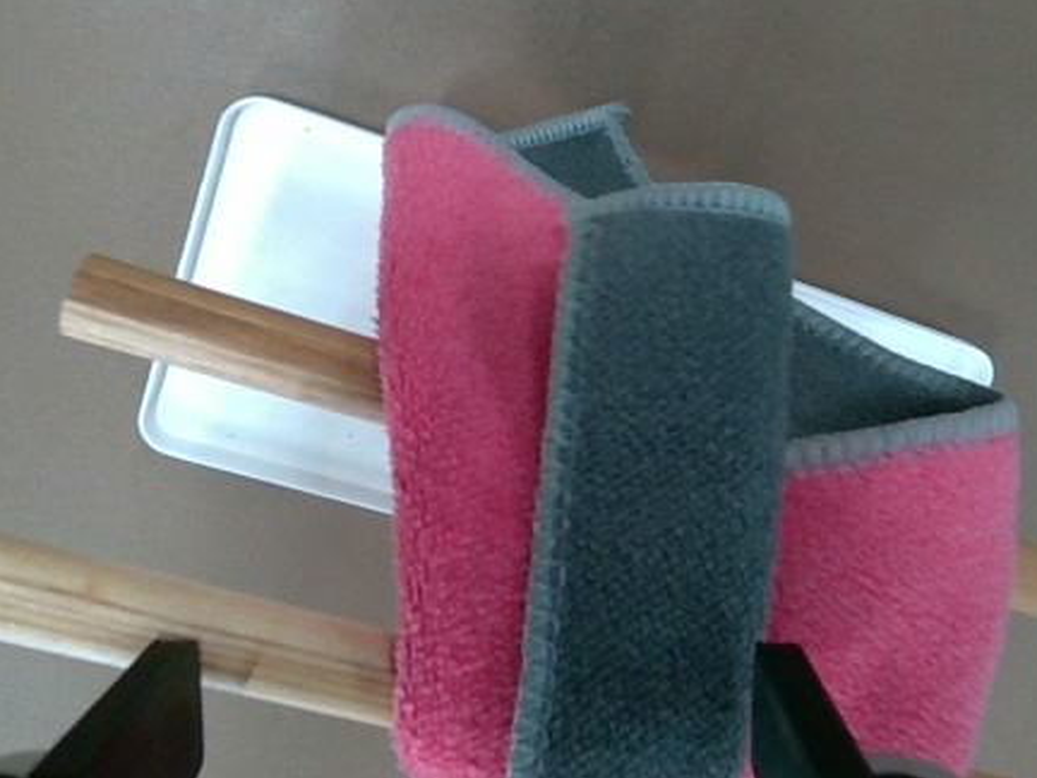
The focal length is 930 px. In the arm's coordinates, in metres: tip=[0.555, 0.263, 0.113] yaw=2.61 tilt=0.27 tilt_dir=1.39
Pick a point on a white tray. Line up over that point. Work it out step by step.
White tray: at (289, 200)
Going straight down, the gripper lands at: (482, 659)
Offset right in the image ≈ -0.045 m
Offset up in the image ≈ 0.058 m
Image right, in the arm's axes = (cos(yaw), sin(yaw)) = (cos(2.61), sin(2.61)) = (-0.862, 0.507)
Image up, in the arm's axes = (-sin(yaw), cos(yaw)) = (-0.507, -0.862)
Move = offset right × image right + offset up × image up = -0.045 × (-0.862, 0.507) + 0.058 × (-0.507, -0.862) = (0.009, -0.073) m
New position = tip + move = (0.555, 0.263) + (0.009, -0.073) = (0.564, 0.190) m
Length of the move = √(0.009² + (-0.073)²) = 0.074 m
Lined up before the move (within 0.02 m)? 0.074 ≥ 0.02, so no
